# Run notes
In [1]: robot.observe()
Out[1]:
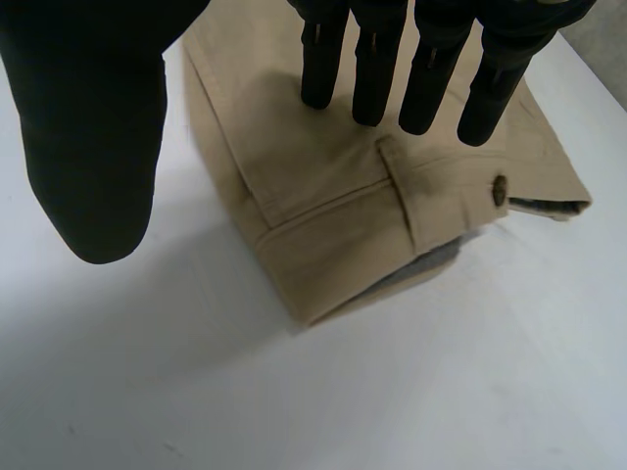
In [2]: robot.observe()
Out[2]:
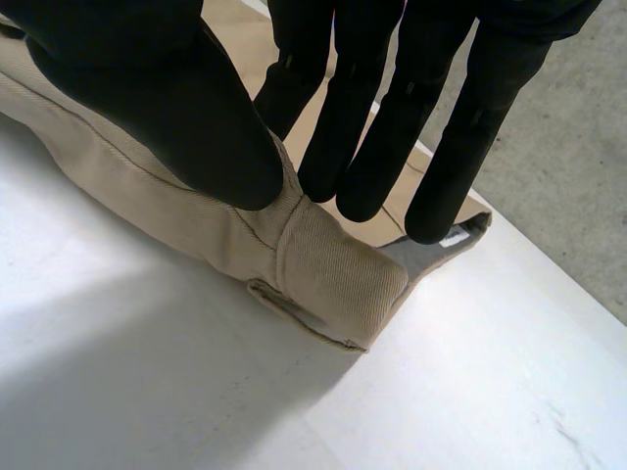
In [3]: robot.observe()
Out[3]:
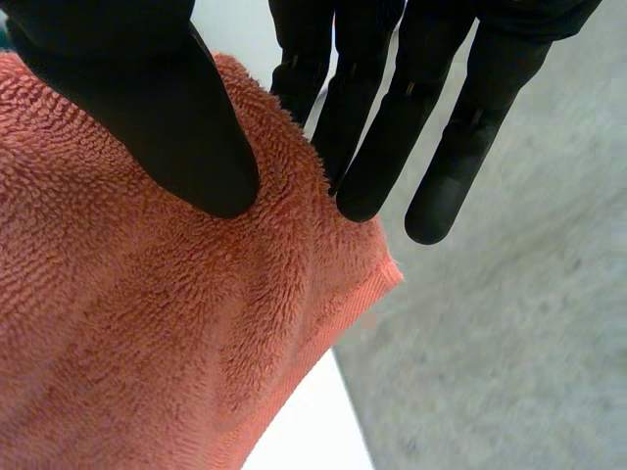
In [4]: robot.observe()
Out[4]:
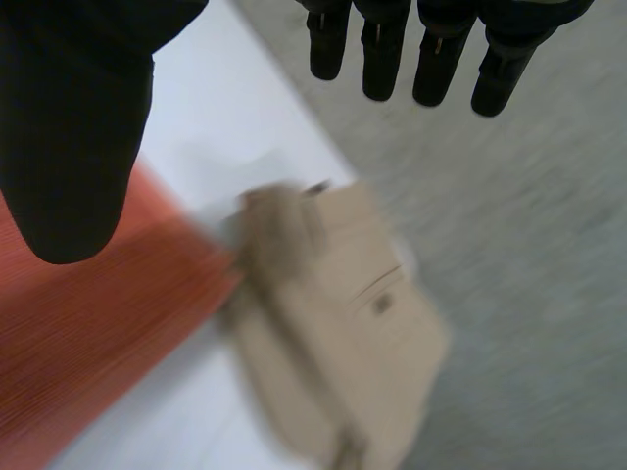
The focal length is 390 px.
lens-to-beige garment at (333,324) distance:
28.1 centimeters
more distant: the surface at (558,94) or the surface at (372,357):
The surface at (558,94)
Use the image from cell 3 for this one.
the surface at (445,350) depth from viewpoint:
62.2 centimeters
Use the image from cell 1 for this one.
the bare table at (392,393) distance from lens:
17.8 centimeters
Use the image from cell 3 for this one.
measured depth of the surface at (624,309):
50.6 centimeters
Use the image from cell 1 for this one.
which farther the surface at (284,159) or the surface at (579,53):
The surface at (579,53)
